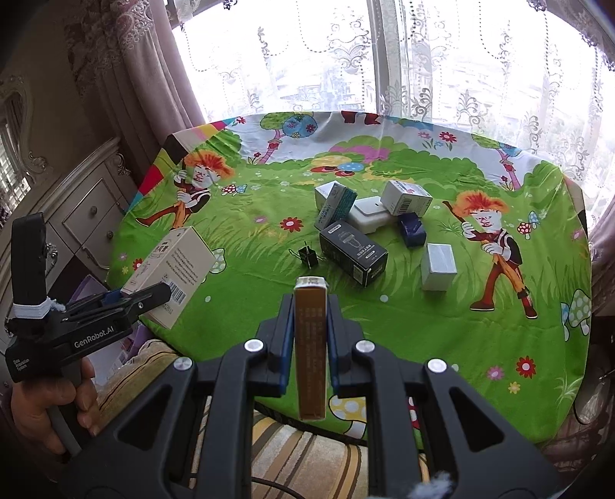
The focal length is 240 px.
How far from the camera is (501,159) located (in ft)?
1.32

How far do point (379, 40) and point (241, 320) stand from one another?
2.254ft

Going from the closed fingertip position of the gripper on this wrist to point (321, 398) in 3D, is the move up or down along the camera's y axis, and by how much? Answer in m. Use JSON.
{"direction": "down", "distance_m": 0.040}

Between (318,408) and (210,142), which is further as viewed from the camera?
(210,142)

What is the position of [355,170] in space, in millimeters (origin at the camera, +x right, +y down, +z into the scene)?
(93, -143, 477)

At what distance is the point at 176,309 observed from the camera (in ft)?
0.64

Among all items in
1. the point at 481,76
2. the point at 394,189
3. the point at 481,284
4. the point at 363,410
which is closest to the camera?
the point at 363,410

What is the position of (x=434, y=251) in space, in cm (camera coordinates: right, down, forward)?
(14.6, 1.6, 25.5)

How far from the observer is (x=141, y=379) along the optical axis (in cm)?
17.1

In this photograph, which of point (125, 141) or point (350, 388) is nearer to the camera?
point (350, 388)

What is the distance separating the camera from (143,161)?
0.62 meters

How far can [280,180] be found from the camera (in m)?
0.48

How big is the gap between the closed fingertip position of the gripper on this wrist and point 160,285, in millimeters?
141

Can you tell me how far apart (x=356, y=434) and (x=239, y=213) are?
39.0 centimetres

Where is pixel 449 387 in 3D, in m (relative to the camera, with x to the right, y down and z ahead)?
(0.041, 0.044, 0.051)

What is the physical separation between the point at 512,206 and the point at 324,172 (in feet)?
1.33

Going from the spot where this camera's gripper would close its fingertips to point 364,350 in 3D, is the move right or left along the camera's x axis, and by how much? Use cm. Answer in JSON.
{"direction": "right", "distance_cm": 1.7}

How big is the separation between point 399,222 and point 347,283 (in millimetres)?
125

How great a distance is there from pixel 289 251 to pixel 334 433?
24.8 centimetres

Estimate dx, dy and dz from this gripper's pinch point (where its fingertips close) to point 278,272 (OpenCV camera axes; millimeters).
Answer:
(-46, 10, 188)

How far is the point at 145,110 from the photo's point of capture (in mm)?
486

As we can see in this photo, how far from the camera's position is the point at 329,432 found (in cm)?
17.7

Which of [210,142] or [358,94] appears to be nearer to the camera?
[210,142]

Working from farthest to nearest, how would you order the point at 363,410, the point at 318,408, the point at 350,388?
the point at 363,410, the point at 318,408, the point at 350,388

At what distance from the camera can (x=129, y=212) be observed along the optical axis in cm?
38.4

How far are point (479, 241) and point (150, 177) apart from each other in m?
0.64

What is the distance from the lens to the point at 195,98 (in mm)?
619
